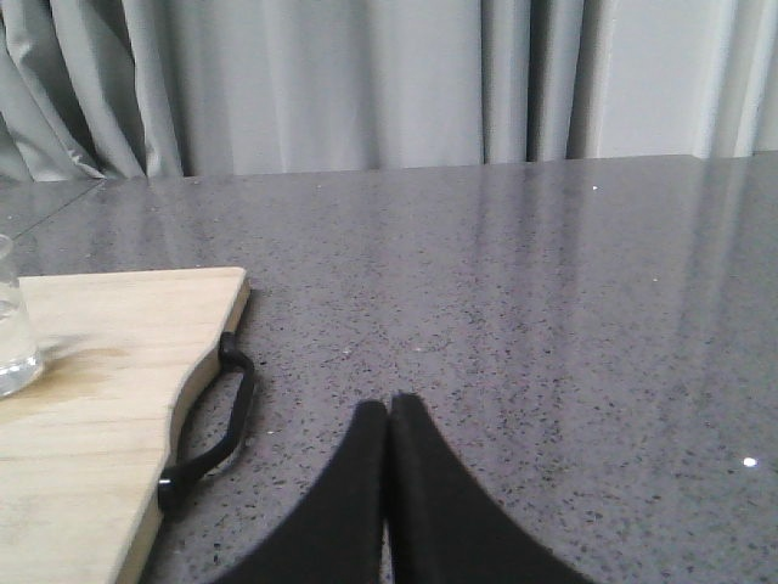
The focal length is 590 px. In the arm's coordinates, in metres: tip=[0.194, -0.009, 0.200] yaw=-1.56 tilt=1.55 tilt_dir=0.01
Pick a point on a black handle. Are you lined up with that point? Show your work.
Black handle: at (247, 400)
Going straight down, the gripper lands: below the picture
Offset right in the picture ≈ -0.070 m
Offset up in the picture ≈ 0.131 m
Picture right, in the arm's axes = (cos(yaw), sin(yaw)) = (cos(-1.56), sin(-1.56)) = (0.011, -1.000)
Picture up, in the arm's axes = (-sin(yaw), cos(yaw)) = (1.000, 0.011)
Move = offset right * picture right + offset up * picture up = -0.070 * (0.011, -1.000) + 0.131 * (1.000, 0.011) = (0.130, 0.071) m
Target = tip + move = (0.194, -0.009) + (0.130, 0.071) = (0.324, 0.062) m
Length of the move = sqrt(0.130^2 + 0.071^2) = 0.148 m
Lined up (within 0.02 m)? 0.148 >= 0.02, so no
